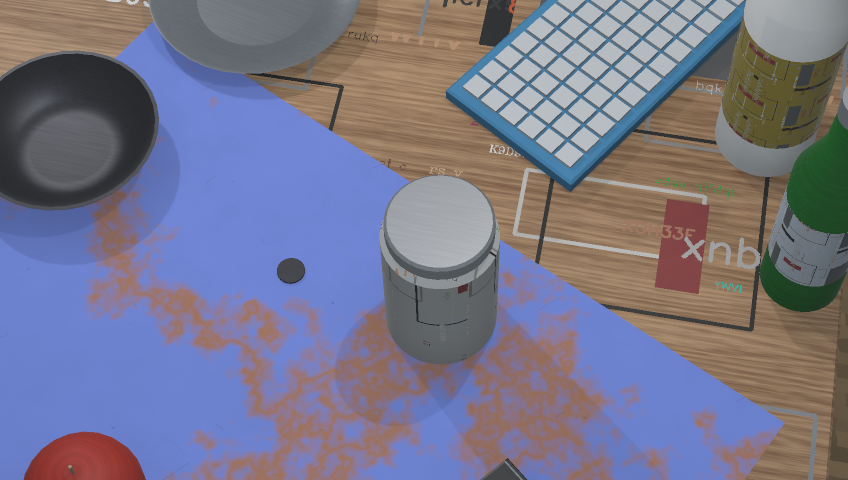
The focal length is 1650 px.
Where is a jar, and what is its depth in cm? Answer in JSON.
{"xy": [440, 268], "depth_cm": 107.8}
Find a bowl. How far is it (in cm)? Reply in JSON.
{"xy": [72, 129], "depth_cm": 130.2}
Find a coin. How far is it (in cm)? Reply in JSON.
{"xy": [290, 270], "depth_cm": 123.8}
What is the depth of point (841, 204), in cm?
108.9
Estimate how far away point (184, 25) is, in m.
1.342
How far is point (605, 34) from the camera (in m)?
1.323
